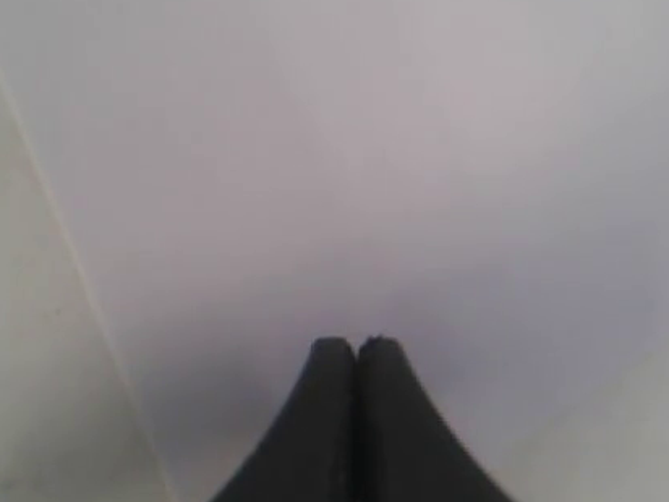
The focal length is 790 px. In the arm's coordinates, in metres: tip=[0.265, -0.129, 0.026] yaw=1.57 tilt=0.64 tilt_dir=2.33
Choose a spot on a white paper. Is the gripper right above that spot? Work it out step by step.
White paper: pixel (443, 75)
Where the gripper would land: (315, 384)
Offset right in the picture ≈ 0.026 m
Offset up in the picture ≈ 0.054 m
Picture right, in the arm's axes = (cos(yaw), sin(yaw)) = (cos(1.57), sin(1.57)) = (0.001, 1.000)
Picture up, in the arm's axes = (-sin(yaw), cos(yaw)) = (-1.000, 0.001)
Move = offset right × picture right + offset up × picture up = 0.026 × (0.001, 1.000) + 0.054 × (-1.000, 0.001) = (-0.054, 0.026) m
Goal = tip + move = (0.265, -0.129) + (-0.054, 0.026) = (0.211, -0.103) m
Length of the move = √((-0.054)² + 0.026²) = 0.060 m
Lined up (within 0.02 m)? 0.060 ≥ 0.02, so no
